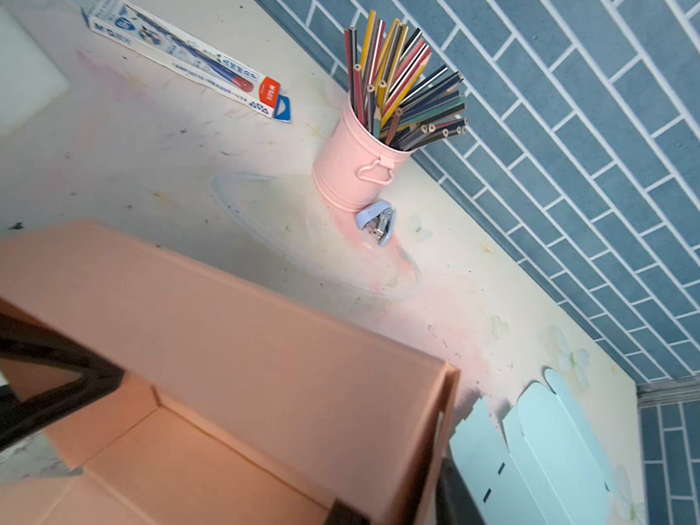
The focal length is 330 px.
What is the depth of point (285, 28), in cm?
53.9
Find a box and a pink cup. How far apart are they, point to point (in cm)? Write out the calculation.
Box: pixel (118, 20), depth ≈ 34.7 cm
Pink cup: pixel (356, 164), depth ≈ 37.7 cm
Difference across the image ≈ 27.9 cm
Depth difference = 37.7 - 34.7 = 3.0 cm
Straight-line distance = √(difference across the image² + depth difference²) = √(27.9² + 3.0²) = 28.1 cm
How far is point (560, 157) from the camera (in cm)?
50.9
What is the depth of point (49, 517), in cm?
13.8
